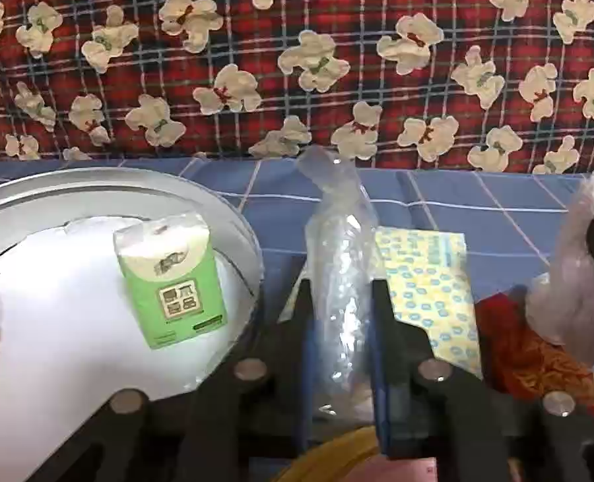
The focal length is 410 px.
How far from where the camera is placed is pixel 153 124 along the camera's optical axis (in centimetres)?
45.3

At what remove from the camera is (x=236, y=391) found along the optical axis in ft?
0.254

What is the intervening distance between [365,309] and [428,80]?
0.396 meters

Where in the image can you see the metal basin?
(223, 215)

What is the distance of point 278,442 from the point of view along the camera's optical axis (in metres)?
0.071

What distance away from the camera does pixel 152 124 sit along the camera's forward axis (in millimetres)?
453

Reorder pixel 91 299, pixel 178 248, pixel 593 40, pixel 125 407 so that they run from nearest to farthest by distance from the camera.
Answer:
pixel 125 407 → pixel 178 248 → pixel 91 299 → pixel 593 40

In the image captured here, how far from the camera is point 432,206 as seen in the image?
1.262 feet

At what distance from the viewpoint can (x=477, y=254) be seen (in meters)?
0.309

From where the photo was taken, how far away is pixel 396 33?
38.7 cm

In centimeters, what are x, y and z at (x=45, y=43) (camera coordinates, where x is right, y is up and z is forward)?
(-32.0, 22.7, 38.3)

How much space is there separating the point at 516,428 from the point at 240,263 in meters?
0.192

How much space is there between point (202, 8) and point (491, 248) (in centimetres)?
37.3

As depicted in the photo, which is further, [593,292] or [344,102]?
[344,102]

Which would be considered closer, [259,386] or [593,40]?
[259,386]

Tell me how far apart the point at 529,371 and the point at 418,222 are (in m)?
0.207

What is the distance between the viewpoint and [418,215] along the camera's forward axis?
0.368 m

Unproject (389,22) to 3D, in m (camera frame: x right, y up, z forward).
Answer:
(0.096, 0.234, 0.379)

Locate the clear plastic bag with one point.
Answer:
(338,268)
